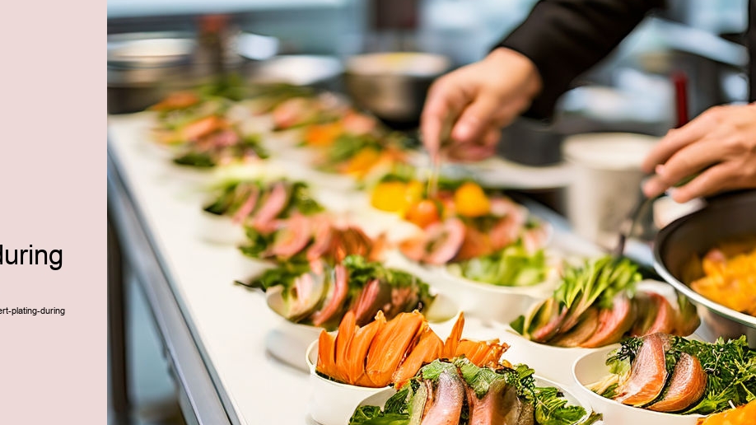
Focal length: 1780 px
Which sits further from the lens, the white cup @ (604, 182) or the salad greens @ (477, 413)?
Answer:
the white cup
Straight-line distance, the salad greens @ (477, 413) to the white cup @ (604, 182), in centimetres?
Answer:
64.4 centimetres
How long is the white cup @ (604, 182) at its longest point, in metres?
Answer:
0.110 metres
